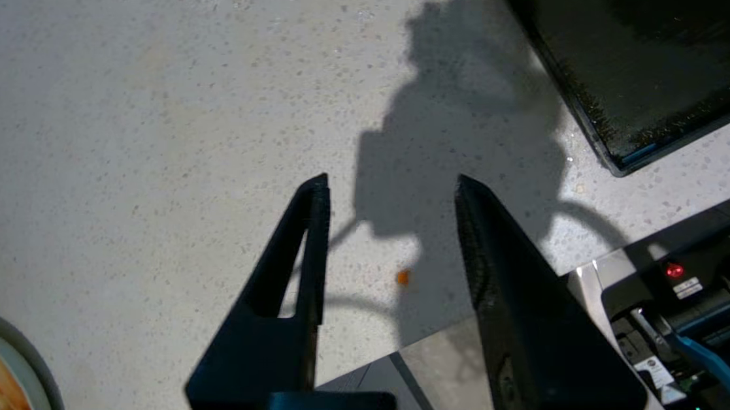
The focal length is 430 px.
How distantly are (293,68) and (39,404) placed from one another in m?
0.38

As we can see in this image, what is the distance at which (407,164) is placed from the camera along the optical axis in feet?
0.91

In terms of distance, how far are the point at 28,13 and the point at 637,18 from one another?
0.44 m

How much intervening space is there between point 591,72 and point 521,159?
0.191 feet

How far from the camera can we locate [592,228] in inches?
9.77

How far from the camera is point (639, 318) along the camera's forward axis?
789 millimetres

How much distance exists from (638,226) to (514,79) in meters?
0.11

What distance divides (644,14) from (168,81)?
307mm

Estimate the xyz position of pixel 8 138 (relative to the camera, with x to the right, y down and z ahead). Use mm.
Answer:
(-318, -59, 371)

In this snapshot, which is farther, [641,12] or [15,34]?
[15,34]

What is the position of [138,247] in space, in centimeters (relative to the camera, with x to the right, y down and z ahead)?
(-19.0, 3.5, 35.2)

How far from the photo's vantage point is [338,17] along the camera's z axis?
0.28 meters

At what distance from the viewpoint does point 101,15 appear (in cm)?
32.7

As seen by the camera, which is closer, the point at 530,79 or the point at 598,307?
the point at 530,79

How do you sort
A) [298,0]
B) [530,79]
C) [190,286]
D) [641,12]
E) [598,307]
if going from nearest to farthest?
[641,12], [530,79], [298,0], [190,286], [598,307]

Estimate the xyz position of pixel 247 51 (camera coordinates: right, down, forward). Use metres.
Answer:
(-0.083, -0.108, 0.299)

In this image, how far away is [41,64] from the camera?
34.9 cm

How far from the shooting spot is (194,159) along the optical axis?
324 mm

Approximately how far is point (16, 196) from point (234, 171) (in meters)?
0.23

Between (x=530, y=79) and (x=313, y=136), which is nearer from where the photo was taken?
(x=530, y=79)

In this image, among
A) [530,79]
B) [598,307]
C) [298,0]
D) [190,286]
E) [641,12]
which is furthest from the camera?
[598,307]

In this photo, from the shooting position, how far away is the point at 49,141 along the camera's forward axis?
0.36 m

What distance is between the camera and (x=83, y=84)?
1.117 ft
